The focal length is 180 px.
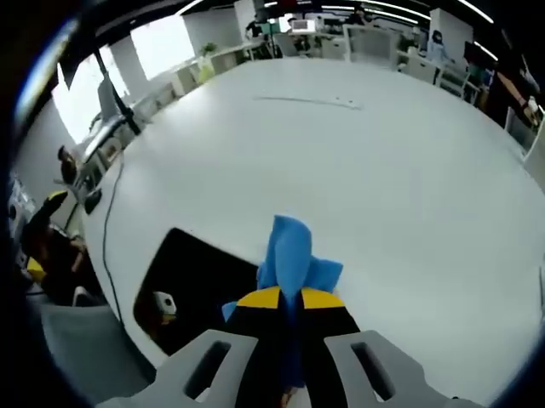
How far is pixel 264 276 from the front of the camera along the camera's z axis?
119 mm

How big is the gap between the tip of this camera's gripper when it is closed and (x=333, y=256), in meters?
0.065

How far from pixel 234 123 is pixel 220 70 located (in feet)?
12.791

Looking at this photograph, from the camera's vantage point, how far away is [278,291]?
0.098 m

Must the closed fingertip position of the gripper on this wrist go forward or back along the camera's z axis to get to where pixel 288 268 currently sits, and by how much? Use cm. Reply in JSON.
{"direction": "back", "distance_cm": 1.9}

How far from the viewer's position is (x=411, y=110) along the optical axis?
1.081ft

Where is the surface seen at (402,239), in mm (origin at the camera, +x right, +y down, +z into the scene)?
(139, 36, 172)

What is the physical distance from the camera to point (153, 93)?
2770 millimetres

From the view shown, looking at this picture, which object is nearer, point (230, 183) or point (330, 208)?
point (330, 208)

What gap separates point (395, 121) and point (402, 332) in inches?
15.11

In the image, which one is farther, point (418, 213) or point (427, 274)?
point (418, 213)

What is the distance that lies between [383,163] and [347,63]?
0.750 m

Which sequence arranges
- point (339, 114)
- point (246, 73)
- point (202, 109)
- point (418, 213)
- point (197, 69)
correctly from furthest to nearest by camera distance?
point (197, 69) > point (246, 73) > point (202, 109) > point (339, 114) > point (418, 213)

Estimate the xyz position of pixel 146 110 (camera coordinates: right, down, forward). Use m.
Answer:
(-3.167, -2.305, 2.856)

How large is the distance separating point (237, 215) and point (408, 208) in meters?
0.221

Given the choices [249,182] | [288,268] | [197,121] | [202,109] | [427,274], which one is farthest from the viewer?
[202,109]

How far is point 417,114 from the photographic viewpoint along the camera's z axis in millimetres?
318

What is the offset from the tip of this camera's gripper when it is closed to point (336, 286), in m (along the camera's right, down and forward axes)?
(0.043, 0.023, 0.032)

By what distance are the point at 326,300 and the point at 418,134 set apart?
376 millimetres

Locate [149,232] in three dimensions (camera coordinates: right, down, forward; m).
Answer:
(-0.212, 0.039, 0.229)

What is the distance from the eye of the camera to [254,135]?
31.5cm

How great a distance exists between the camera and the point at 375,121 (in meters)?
0.300

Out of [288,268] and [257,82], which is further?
[257,82]

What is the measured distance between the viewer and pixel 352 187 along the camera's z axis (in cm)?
22.0

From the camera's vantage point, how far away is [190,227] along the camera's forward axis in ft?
0.729

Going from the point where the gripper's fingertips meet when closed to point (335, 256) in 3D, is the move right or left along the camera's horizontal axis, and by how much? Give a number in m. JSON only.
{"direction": "right", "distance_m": 0.045}

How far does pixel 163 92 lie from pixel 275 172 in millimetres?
4798
